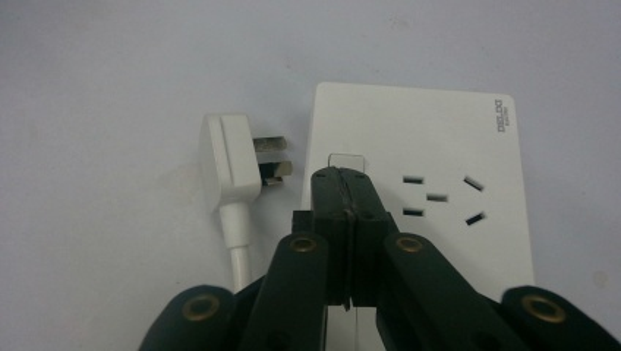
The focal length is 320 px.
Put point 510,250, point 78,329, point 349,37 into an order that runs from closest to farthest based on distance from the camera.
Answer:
point 510,250 < point 78,329 < point 349,37

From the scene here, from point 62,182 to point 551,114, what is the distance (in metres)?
0.243

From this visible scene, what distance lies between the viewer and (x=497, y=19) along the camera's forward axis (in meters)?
0.173

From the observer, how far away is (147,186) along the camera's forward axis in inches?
6.04

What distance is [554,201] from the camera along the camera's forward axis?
0.142 meters

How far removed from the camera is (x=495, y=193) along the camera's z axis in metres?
0.120

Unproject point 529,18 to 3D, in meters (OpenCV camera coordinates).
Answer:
(0.120, -0.086, 0.173)

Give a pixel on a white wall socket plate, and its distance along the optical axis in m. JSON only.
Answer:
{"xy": [440, 220], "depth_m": 0.118}

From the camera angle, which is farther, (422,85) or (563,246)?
(422,85)

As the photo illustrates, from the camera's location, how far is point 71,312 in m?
0.138

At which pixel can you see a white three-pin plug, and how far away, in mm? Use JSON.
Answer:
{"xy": [230, 165], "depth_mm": 118}

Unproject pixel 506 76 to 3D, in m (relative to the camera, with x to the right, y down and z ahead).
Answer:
(0.101, -0.051, 0.162)

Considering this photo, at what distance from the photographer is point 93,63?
17.6 centimetres

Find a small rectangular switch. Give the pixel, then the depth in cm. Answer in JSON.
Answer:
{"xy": [347, 160], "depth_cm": 12.6}

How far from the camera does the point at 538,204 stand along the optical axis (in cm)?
14.2

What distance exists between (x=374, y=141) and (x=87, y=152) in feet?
0.468

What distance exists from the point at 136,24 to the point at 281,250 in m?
0.181

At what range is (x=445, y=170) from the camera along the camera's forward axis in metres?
0.123

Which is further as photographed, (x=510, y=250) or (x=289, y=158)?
(x=289, y=158)

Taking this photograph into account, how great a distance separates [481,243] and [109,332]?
0.508 feet
